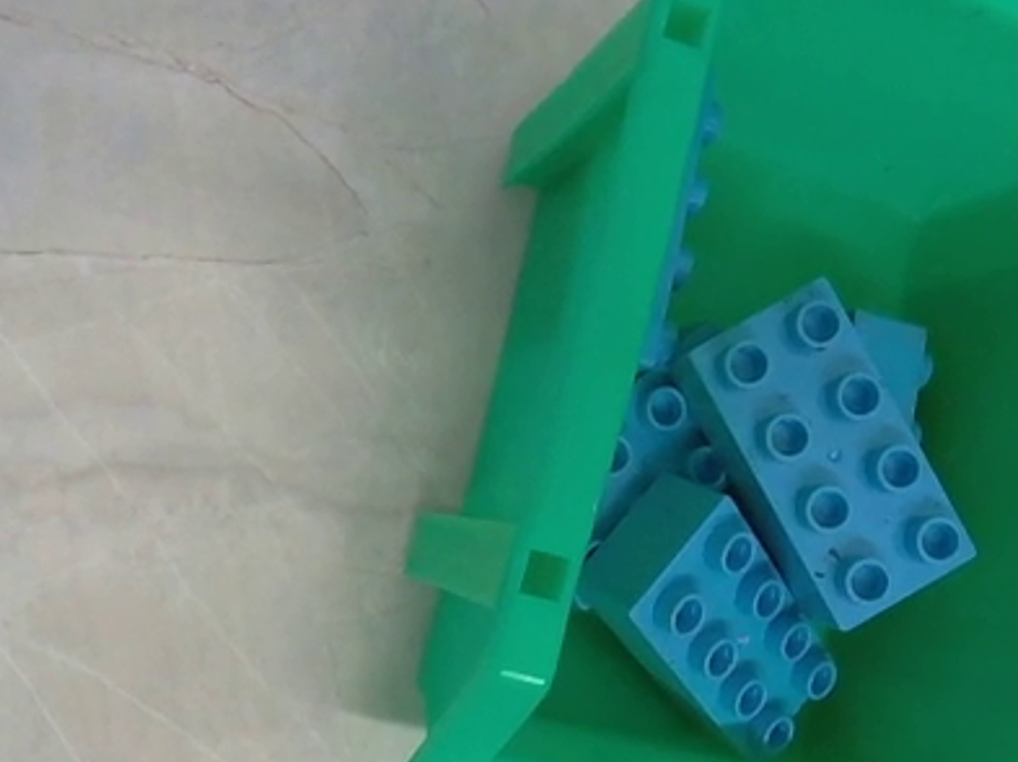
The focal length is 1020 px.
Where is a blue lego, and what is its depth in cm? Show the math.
Position in the image: (840, 491)
Endpoints: (746, 322), (901, 600)
Apparent span = √((901 - 746)² + (600 - 322)²) = 318 px
Real span ≈ 6.3 cm
Depth = focal length × real span / apparent span = 1020 × 6.3 / 318 = 20.2 cm
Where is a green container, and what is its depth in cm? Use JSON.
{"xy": [962, 141], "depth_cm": 21.8}
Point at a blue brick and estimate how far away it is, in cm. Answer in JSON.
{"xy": [897, 346], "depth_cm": 22.2}
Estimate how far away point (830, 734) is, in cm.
23.8
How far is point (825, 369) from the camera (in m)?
0.201
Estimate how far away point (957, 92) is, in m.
0.201
